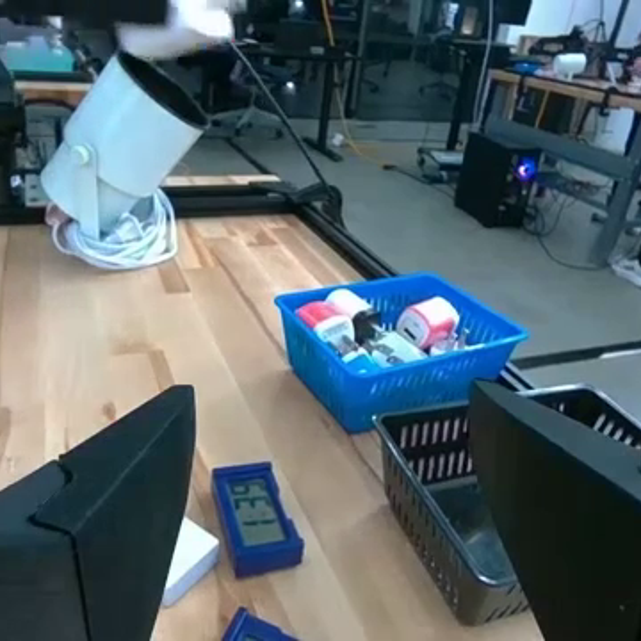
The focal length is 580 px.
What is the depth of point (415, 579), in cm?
29.2
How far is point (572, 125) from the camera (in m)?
3.446
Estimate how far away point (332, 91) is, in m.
4.286
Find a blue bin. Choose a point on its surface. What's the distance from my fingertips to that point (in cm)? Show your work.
Where the fingertips would meet: pixel (346, 419), depth ≈ 10.9 cm
Blue bin: pixel (421, 383), depth ≈ 38.0 cm
Forward = object depth - fingertip depth = 38.0 - 10.9 = 27.1 cm
Right of the fingertips ≈ 7.5 cm
Down from the fingertips ≈ 2.3 cm
Total distance = sqrt(forward^2 + right^2 + down^2) = sqrt(27.1^2 + 7.5^2 + 2.3^2) = 28.2 cm
